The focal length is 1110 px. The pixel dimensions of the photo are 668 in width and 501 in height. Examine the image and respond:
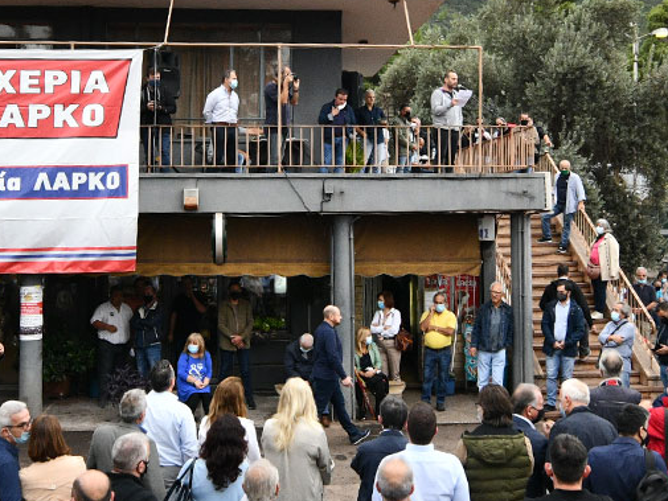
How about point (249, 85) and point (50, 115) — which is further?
point (249, 85)

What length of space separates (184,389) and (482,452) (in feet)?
25.8

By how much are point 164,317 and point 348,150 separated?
167 inches

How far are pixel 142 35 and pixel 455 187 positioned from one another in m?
5.99

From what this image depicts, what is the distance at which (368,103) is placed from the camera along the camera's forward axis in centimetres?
1719

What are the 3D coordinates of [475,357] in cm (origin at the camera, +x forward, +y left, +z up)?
(1561, -203, -153)

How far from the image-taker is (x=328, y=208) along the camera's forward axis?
15.8 metres

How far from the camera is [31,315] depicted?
1498 cm

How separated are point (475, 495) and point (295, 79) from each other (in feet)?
38.6

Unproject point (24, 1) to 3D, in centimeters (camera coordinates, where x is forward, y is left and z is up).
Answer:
(1750, 470, 377)

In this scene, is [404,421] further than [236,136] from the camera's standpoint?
No

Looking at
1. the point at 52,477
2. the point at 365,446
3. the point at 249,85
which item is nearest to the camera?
the point at 52,477

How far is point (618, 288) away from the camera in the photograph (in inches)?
743

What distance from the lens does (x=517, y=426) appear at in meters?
7.51

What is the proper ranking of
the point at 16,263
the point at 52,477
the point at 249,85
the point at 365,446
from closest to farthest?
the point at 52,477, the point at 365,446, the point at 16,263, the point at 249,85

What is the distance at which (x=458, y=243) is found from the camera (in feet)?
54.6

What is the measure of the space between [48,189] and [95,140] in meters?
0.90

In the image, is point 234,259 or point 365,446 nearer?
point 365,446

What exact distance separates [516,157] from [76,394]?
7920 millimetres

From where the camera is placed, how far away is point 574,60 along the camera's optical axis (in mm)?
30066

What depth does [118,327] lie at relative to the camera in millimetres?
16261

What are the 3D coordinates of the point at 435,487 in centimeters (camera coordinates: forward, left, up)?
(605, -57, -132)

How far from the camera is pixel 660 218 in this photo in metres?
33.6
